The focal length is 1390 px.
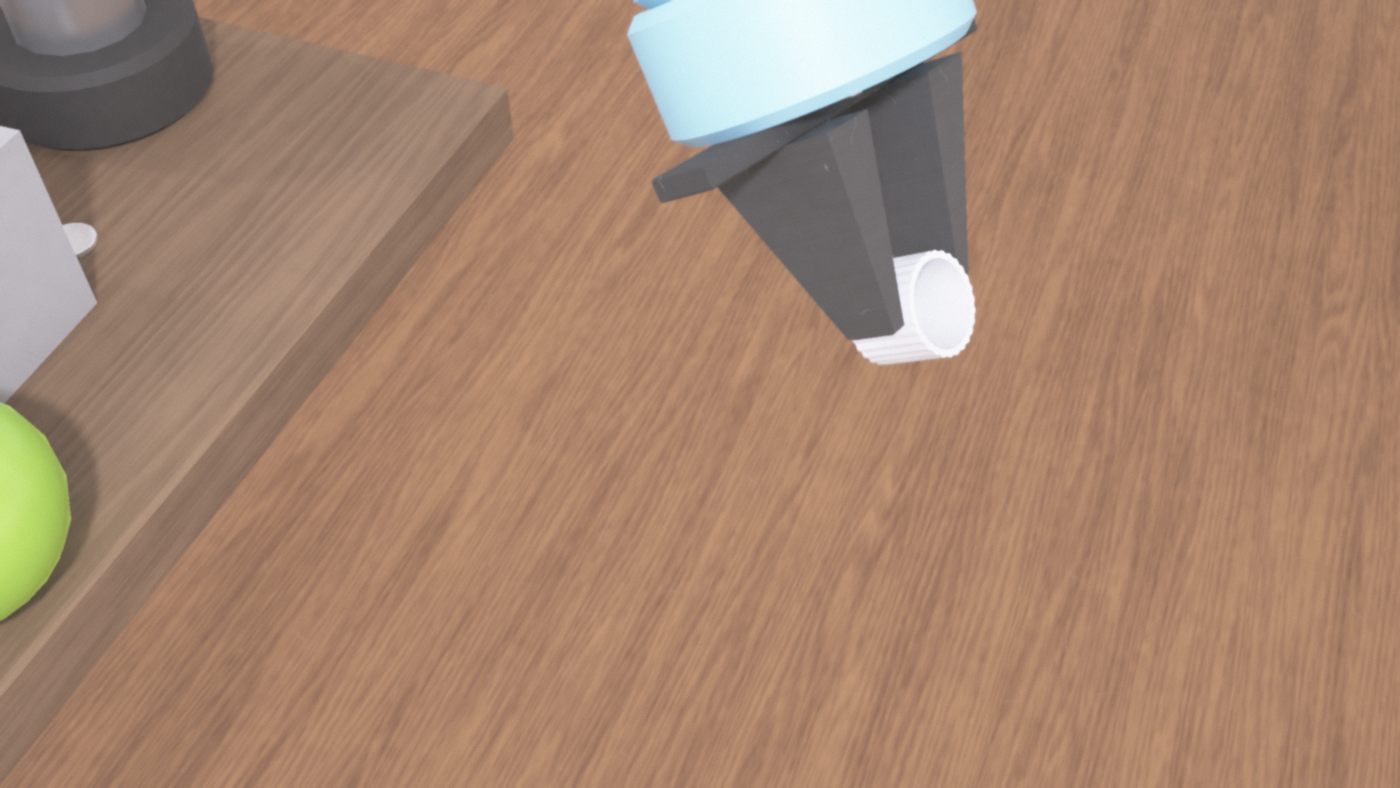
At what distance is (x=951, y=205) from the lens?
360 mm

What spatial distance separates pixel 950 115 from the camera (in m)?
0.354

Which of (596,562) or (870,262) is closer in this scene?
(870,262)

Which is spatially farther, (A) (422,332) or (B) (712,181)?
(A) (422,332)

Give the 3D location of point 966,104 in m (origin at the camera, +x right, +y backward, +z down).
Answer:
(0.370, -1.938, -0.402)

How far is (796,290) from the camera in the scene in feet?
5.524

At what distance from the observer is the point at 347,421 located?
154.6 centimetres

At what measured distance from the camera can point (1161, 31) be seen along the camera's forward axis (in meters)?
2.056

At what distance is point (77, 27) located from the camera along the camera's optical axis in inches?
21.07

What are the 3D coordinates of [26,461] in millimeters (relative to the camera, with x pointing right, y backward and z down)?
(-185, -382, 18)

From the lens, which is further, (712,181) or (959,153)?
(959,153)

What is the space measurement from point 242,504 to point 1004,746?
2.658ft

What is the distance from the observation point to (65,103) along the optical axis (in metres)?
0.536

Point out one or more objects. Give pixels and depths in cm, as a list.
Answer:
- cap [933, 311]: 37.4 cm

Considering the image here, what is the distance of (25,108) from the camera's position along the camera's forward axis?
21.25 inches

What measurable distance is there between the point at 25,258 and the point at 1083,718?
106.5 cm

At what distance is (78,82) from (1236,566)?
3.938ft

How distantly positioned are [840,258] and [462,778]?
1017 mm
